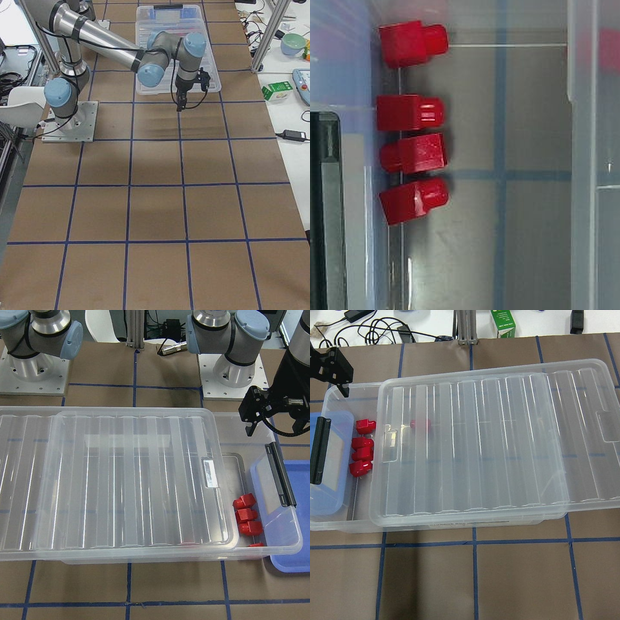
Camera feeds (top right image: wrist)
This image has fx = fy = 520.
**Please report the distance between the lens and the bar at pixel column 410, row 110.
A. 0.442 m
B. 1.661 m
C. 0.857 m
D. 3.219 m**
A. 0.442 m

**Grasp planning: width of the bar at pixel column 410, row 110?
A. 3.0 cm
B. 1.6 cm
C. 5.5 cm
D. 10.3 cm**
A. 3.0 cm

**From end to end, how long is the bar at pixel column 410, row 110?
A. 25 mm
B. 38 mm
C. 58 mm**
C. 58 mm

